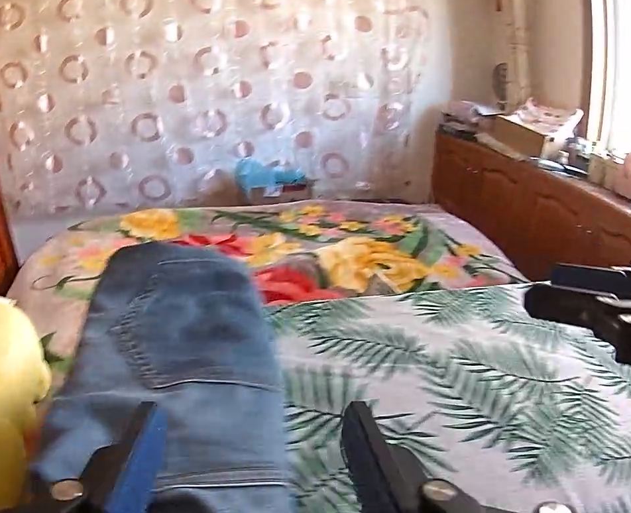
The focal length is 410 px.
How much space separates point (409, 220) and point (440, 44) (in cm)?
128.3

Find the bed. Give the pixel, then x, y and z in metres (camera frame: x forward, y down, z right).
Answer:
(496, 398), at (0.300, 0.109, 0.151)

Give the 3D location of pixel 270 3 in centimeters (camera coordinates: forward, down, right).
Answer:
(169.3, -121.7, -16.2)

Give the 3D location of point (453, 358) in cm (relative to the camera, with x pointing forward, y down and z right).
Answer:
(34.2, 8.6, 12.4)

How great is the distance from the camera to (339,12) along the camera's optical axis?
1794 millimetres

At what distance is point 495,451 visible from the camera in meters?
0.25

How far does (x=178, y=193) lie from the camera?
1932mm

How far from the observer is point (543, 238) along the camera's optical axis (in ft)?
5.18

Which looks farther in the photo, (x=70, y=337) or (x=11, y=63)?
(x=11, y=63)

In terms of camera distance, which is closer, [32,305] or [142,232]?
[32,305]

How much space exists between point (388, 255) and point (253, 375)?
92.2 cm

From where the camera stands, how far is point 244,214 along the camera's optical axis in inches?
52.04

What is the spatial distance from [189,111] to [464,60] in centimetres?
154.9

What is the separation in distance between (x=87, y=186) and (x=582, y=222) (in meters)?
2.19

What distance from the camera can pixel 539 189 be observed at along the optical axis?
1582 millimetres

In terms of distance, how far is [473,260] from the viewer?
1169mm

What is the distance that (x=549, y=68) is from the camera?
69.07 inches

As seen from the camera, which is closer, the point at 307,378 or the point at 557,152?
the point at 307,378
